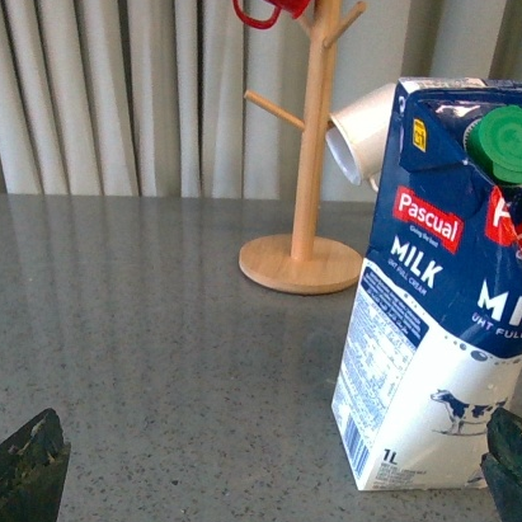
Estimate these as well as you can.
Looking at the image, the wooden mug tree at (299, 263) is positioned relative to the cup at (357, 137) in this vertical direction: down.
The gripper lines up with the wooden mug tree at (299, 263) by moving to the right.
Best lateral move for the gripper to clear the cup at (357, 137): left.
